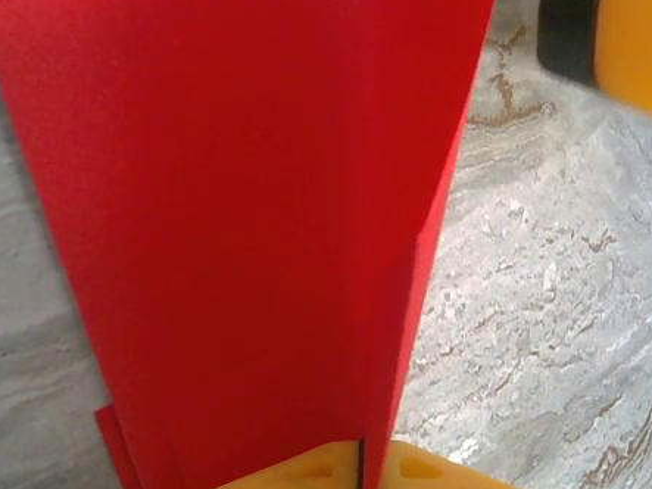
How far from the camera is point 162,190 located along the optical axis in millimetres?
79

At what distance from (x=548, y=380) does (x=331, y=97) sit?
8.9 centimetres

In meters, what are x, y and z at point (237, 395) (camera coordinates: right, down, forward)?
(-0.013, 0.023, 0.088)

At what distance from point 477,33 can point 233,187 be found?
62mm

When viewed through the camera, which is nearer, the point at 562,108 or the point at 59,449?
the point at 59,449

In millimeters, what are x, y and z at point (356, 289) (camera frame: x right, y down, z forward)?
(5, 8, 100)

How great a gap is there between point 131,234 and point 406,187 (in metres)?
0.050

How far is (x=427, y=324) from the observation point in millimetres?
112

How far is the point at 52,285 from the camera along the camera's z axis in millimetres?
73

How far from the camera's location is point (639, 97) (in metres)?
0.069

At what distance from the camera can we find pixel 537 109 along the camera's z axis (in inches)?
4.98

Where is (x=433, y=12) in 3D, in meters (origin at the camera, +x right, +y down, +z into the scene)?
(0.020, -0.043, 0.105)

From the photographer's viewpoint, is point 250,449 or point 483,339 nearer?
point 250,449

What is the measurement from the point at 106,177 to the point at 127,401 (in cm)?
3.0

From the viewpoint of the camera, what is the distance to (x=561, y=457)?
5.66 inches

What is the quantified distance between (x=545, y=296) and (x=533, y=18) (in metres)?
0.063

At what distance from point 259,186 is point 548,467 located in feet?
0.350

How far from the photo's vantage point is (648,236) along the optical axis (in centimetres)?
16.1

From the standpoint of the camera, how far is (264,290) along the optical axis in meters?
0.089

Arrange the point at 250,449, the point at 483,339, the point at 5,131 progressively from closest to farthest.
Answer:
the point at 5,131
the point at 250,449
the point at 483,339

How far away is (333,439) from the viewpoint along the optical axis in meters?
0.100

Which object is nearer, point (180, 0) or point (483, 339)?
point (180, 0)

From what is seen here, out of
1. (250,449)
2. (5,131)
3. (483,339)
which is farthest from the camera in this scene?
(483,339)
